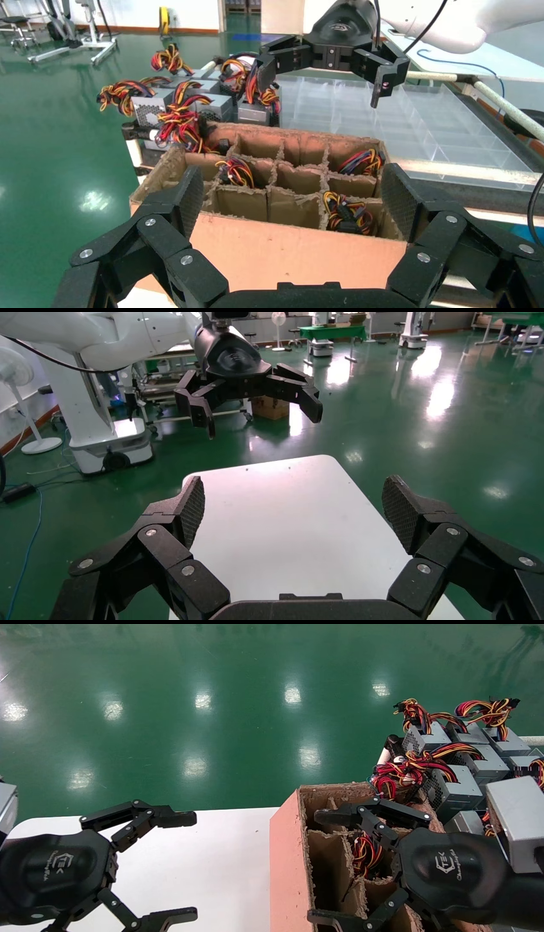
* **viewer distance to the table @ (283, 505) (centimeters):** 78
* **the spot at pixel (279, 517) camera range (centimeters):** 73
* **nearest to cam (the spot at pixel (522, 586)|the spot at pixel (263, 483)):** spot at pixel (522, 586)
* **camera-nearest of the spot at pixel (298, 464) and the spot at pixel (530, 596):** spot at pixel (530, 596)
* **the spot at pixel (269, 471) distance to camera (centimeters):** 91
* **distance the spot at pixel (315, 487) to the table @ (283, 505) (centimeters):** 12
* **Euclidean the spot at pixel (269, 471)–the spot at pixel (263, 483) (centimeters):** 7
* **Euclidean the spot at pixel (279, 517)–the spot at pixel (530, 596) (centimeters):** 66
